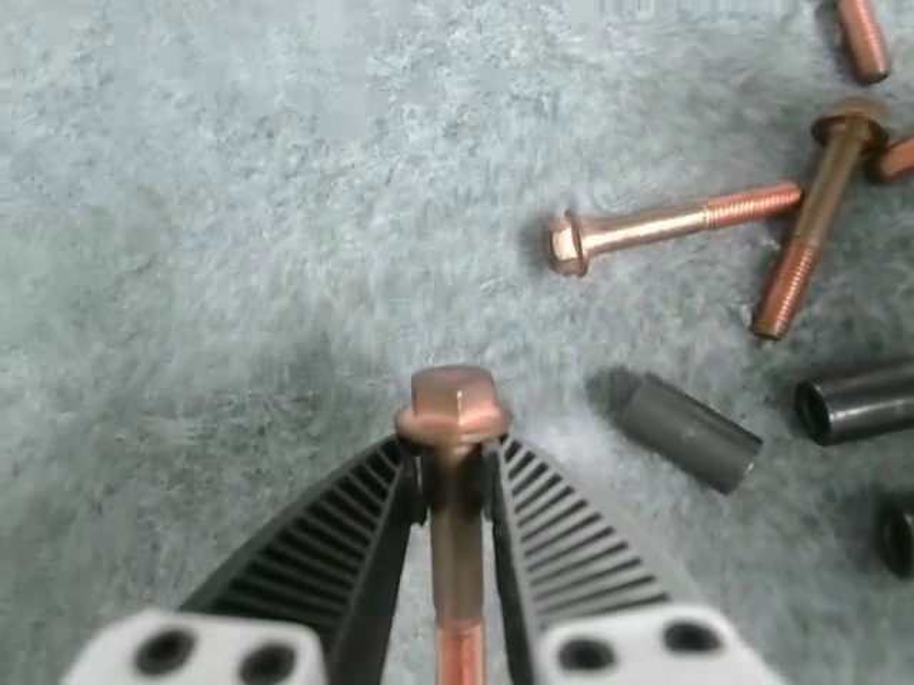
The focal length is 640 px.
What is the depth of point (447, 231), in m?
0.206
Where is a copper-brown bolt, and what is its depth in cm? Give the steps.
Location: (851, 132)
Endpoints: (752, 320), (868, 99)
Size in pixels = √((868 - 752)² + (320 - 99)²) = 250 px
Real size ≈ 7.4 cm
Distance = focal length × real size / size in pixels = 640 × 7.4 / 250 = 18.9 cm
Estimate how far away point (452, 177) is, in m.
0.211
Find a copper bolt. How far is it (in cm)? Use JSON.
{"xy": [454, 414], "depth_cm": 12.0}
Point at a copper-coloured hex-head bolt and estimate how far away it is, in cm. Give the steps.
Location: (861, 29)
Endpoints: (847, 45), (881, 34)
Size in pixels = √((881 - 847)² + (45 - 34)²) = 36 px
Real size ≈ 1.1 cm
Distance = focal length × real size / size in pixels = 640 × 1.1 / 36 = 19.6 cm
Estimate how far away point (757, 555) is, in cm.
16.8
